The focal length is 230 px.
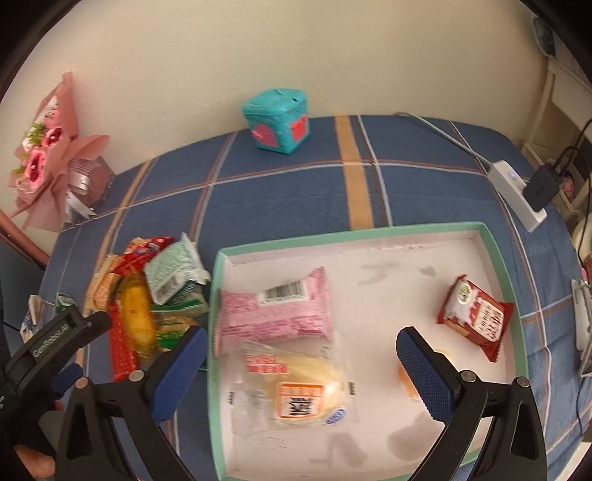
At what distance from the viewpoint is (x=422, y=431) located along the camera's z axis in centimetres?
13.7

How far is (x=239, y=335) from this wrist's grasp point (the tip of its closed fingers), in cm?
7.2

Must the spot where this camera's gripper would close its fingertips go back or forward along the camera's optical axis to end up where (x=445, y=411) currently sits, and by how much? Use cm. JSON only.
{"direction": "back", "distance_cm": 7.4}

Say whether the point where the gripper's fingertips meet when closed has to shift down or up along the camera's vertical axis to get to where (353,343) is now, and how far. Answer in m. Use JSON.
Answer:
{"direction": "down", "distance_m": 0.037}

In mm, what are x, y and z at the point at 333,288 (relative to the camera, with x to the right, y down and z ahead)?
(32, 27, 214)

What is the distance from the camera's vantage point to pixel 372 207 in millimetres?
248

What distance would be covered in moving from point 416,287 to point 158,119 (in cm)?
53.5

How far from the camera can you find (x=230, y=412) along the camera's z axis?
0.172 m

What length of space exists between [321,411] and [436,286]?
158 millimetres

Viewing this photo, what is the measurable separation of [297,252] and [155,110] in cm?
42.5

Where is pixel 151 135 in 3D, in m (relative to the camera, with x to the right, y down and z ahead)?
(-0.326, -0.276, 0.364)

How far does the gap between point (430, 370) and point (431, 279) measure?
0.508 feet

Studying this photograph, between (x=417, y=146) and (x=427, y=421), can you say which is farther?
(x=417, y=146)

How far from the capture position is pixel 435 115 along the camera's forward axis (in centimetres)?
32.6

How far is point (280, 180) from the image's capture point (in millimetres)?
289

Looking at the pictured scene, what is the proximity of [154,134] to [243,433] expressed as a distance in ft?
1.800

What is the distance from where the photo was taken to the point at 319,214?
10.05 inches

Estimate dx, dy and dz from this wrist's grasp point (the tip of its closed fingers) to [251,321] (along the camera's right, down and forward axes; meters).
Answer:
(-0.039, 0.012, 0.044)

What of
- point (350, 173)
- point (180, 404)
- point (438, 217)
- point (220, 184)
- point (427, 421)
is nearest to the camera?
point (427, 421)

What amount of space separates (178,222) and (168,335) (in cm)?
16.9

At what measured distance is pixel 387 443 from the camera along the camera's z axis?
139 mm

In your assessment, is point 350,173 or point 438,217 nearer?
point 438,217

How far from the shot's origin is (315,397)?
0.425 ft

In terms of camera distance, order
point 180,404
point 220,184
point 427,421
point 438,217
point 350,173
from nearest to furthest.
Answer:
1. point 427,421
2. point 180,404
3. point 438,217
4. point 350,173
5. point 220,184

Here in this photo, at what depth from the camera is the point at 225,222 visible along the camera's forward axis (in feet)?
0.892

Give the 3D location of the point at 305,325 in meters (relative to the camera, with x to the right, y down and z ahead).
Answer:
(0.005, 0.051, 0.173)

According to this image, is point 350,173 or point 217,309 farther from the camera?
point 350,173
